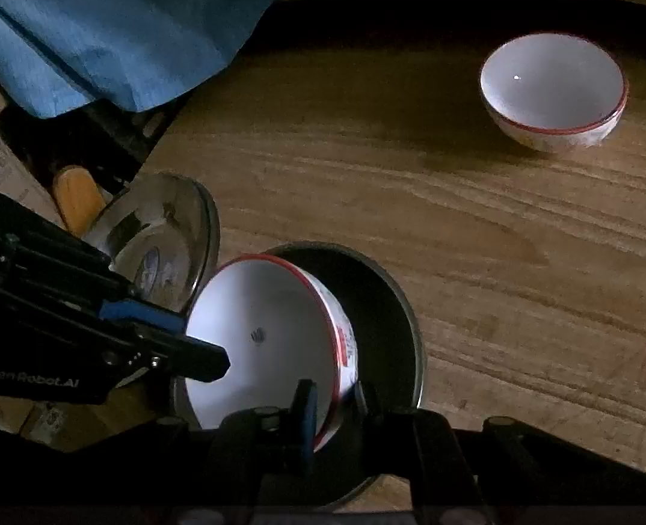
- front-most of point (x=606, y=165), point (x=361, y=153): Point (x=606, y=165).
- depth of point (x=413, y=41): 0.312 m.
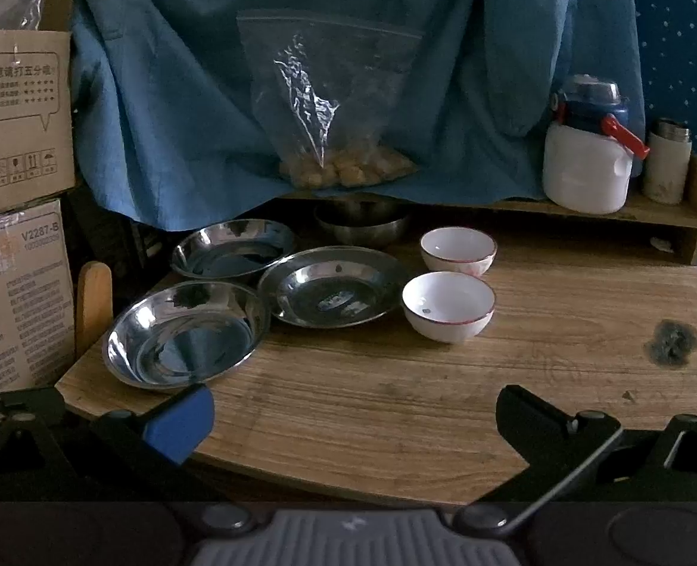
- front-most of point (x=207, y=320), point (x=402, y=493): Point (x=402, y=493).
- depth of point (x=451, y=492): 0.242 m.
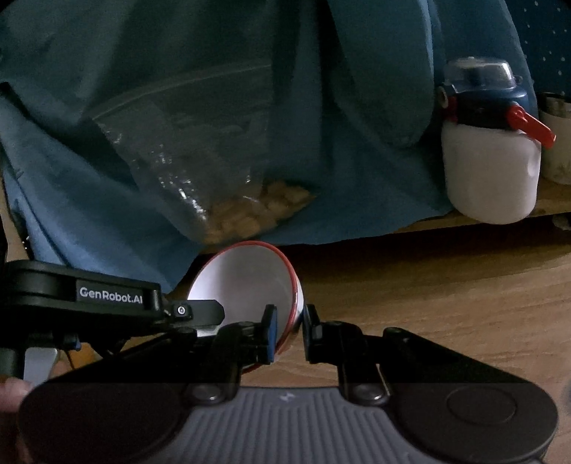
- front-most of point (x=155, y=112), point (x=468, y=139): Point (x=468, y=139).
- depth of point (x=266, y=296): 0.159 m.
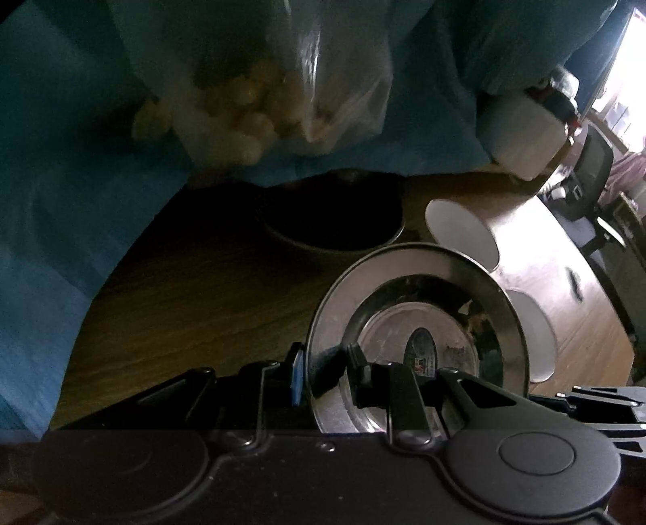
- front-most of point (x=433, y=89), point (x=479, y=296): Point (x=479, y=296).
- depth of point (x=524, y=103): 0.212 m.
